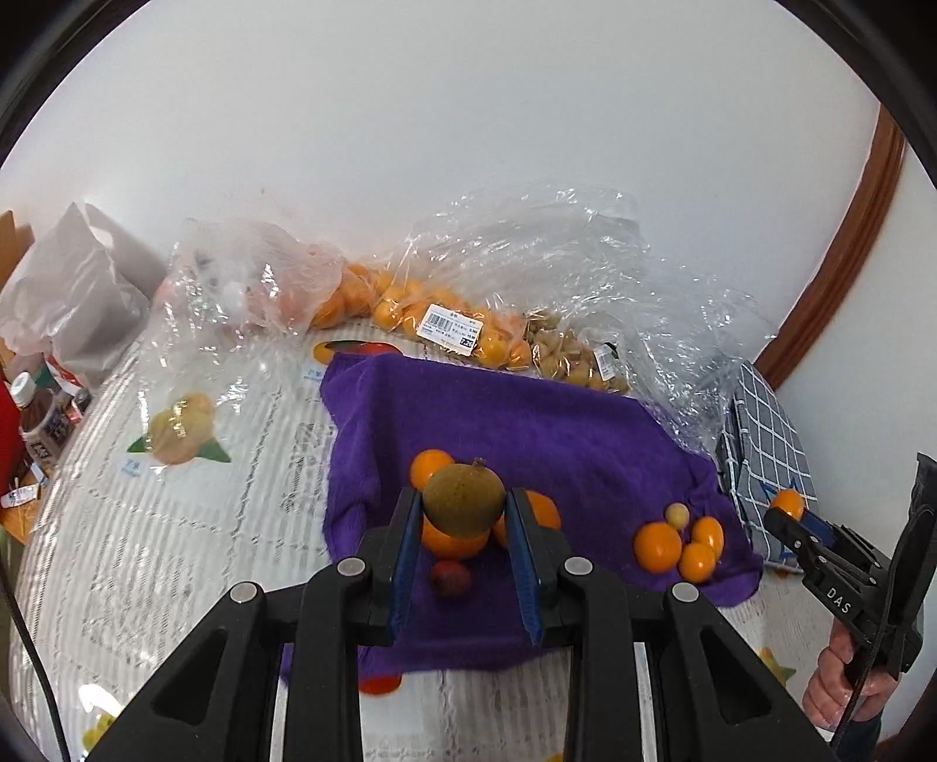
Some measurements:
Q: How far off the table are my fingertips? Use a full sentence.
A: To bring its tips level with the table, the hand must descend 9 cm.
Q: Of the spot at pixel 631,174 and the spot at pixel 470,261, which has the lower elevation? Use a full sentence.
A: Of the spot at pixel 631,174 and the spot at pixel 470,261, the spot at pixel 470,261 is lower.
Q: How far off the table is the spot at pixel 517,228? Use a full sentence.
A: Relative to the table, the height of the spot at pixel 517,228 is 12 cm.
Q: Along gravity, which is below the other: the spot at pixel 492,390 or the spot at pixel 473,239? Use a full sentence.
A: The one that's lower is the spot at pixel 492,390.
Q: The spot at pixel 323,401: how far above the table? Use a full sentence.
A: Measured up from the table, the spot at pixel 323,401 is at 0 cm.
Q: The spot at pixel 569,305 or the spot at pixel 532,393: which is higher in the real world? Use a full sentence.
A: The one that's higher is the spot at pixel 569,305.
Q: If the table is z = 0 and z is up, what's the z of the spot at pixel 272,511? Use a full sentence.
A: The spot at pixel 272,511 is 0 cm above the table.
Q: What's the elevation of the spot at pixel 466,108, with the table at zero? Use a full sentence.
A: Measured up from the table, the spot at pixel 466,108 is at 23 cm.
